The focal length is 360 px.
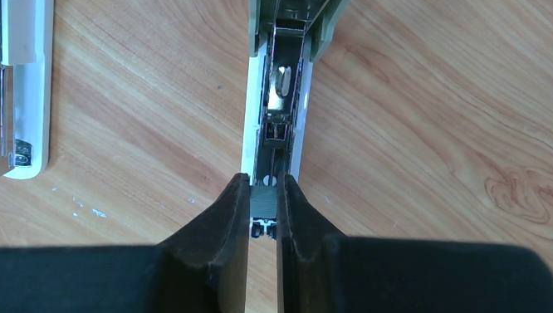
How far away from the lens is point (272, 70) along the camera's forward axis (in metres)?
0.13

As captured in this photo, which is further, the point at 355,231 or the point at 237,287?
the point at 355,231

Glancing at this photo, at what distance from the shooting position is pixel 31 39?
154 millimetres

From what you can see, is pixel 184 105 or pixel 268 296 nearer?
pixel 184 105

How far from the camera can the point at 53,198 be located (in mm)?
193

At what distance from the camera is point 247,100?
0.530 ft

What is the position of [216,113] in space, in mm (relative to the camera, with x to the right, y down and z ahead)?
(-31, -22, 180)

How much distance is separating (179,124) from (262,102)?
0.188 feet

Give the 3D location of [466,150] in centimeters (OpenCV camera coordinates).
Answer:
(10.0, -0.3, 19.1)

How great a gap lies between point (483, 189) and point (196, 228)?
0.567 feet

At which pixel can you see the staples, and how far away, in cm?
[264, 207], 16.1 cm

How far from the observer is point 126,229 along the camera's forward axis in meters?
0.20

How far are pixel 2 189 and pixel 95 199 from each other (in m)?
0.05

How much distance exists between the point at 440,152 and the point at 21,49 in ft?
0.68

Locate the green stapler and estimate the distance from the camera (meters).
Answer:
[281, 100], 0.144 meters

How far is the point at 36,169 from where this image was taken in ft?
0.58

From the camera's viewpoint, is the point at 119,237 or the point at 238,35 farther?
the point at 119,237

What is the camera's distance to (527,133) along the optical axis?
7.44 inches

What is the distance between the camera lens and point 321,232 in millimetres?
87
